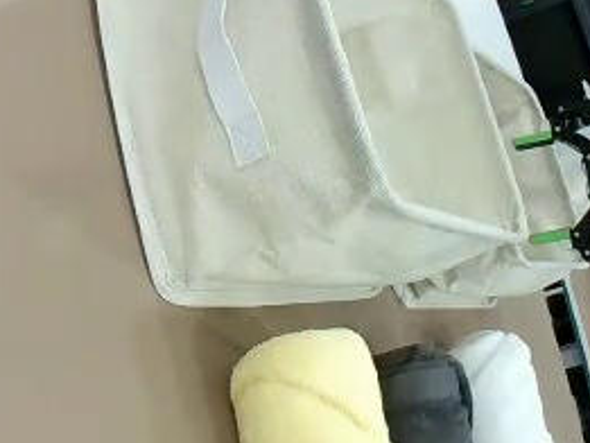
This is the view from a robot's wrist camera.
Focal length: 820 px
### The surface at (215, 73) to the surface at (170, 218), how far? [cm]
Just about 7.8 centimeters.

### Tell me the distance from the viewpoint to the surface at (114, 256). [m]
Maybe 0.404 meters.

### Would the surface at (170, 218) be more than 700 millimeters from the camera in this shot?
Nope.

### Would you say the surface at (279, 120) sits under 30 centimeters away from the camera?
Nope.

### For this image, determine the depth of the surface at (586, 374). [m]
2.084 meters, roughly.

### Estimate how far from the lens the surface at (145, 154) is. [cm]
The surface at (145, 154) sits about 43.1 centimeters away.

